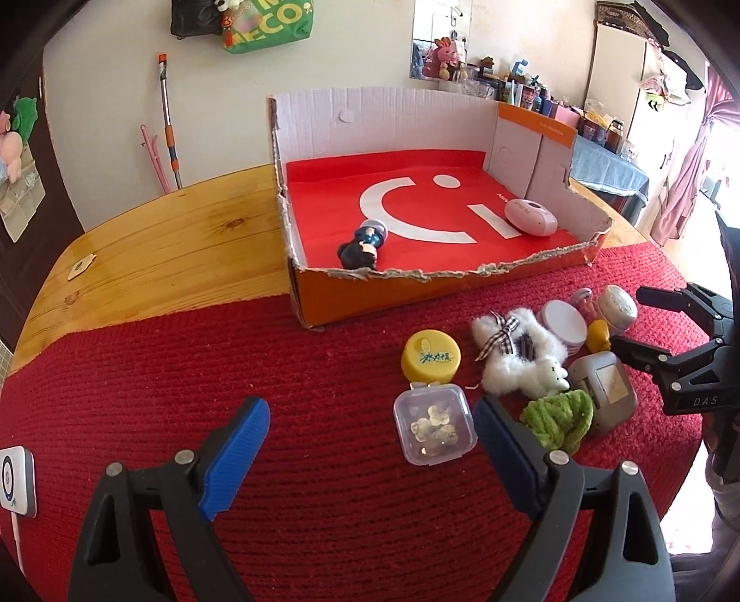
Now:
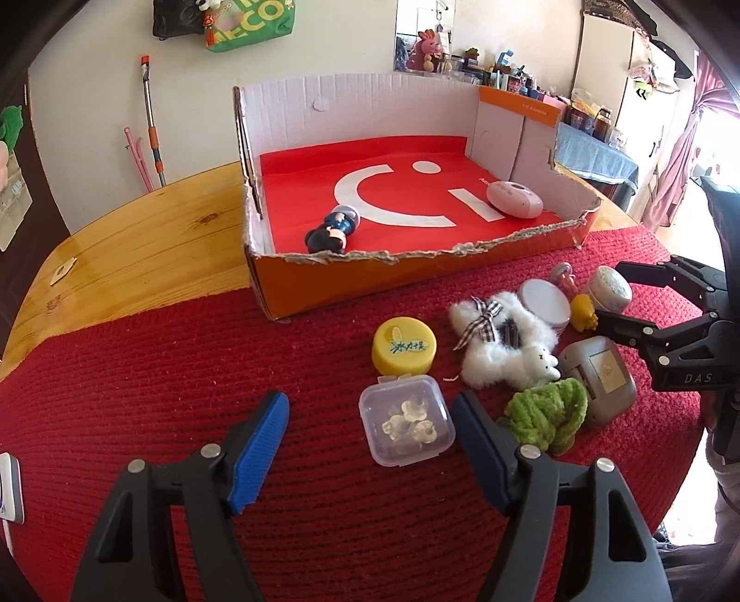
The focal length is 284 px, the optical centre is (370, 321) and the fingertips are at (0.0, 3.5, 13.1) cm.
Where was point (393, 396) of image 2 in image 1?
[424, 402]
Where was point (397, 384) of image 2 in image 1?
[427, 391]
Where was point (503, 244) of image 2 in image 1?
[523, 265]
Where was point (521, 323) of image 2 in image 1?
[535, 337]
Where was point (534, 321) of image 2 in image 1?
[547, 336]
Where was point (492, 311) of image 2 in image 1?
[510, 326]
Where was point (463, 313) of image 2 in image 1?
[484, 327]
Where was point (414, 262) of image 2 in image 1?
[443, 280]
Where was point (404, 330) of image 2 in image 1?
[432, 342]
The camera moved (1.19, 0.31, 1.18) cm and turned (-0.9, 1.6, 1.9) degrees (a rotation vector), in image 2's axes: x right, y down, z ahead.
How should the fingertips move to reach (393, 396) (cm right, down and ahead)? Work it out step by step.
Same point in image 1: (424, 402)
Lens distortion: too large to triangulate
Estimated depth ≈ 10.9 cm
Right of the camera = (x - centre x) * depth / focal length = (393 - 370) * 10.9 / 284 = 0.9 cm
Down from the camera = (y - centre y) * depth / focal length = (396 - 321) * 10.9 / 284 = 2.9 cm
From the fingertips = (right, down, depth) - fingertips = (0.9, 2.9, 10.9) - (0.0, 3.5, 13.1) = (0.9, -0.6, -2.2) cm
Would closing now pinch that exact spot? maybe
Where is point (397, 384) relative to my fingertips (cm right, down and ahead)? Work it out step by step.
Same point in image 1: (427, 391)
Lens distortion: too large to triangulate
Estimated depth ≈ 11.2 cm
Right of the camera = (x - centre x) * depth / focal length = (397 - 370) * 11.2 / 284 = 1.1 cm
Down from the camera = (y - centre y) * depth / focal length = (384 - 321) * 11.2 / 284 = 2.5 cm
From the fingertips = (right, down, depth) - fingertips = (1.1, 2.5, 11.2) - (0.0, 3.5, 13.1) = (1.1, -1.0, -1.9) cm
Would closing now pinch that exact spot? maybe
